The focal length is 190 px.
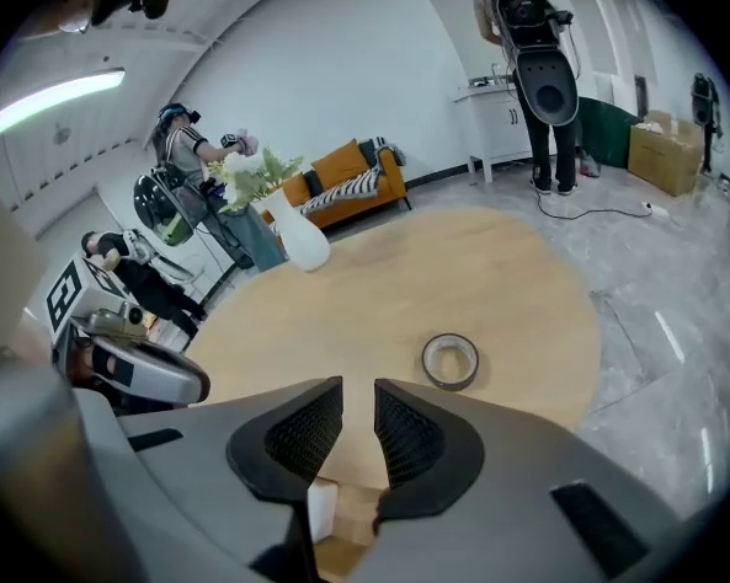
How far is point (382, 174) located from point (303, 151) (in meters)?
1.030

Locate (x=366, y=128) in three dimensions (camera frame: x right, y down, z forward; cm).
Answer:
(2.2, -159.1, 146.7)

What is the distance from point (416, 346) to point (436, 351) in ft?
0.080

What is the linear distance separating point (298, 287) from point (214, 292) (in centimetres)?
293.1

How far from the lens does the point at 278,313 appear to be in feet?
1.261

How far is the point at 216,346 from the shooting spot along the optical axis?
1.364ft

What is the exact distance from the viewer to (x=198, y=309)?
1.527 m

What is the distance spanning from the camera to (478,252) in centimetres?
26.1

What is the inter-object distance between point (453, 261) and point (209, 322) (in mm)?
775

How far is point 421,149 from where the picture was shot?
1.560m

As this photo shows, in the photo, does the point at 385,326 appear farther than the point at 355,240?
No

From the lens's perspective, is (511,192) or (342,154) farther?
(342,154)

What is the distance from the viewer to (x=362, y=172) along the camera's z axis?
5.200ft

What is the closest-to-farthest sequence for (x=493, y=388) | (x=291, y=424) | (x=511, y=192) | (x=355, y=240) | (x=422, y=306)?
(x=291, y=424) < (x=493, y=388) < (x=422, y=306) < (x=355, y=240) < (x=511, y=192)

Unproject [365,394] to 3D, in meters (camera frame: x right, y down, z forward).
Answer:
(0.000, 0.114, 0.193)

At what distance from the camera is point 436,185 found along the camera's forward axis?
167.8cm

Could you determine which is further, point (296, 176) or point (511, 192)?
point (296, 176)

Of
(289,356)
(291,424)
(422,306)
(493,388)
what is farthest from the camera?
(289,356)

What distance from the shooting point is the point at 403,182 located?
131.1cm

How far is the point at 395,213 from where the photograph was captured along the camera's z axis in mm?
1560

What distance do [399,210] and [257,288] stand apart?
1.398 metres

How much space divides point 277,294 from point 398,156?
1346 mm

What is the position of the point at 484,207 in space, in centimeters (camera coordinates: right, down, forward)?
(82.4, -57.6, 109.5)
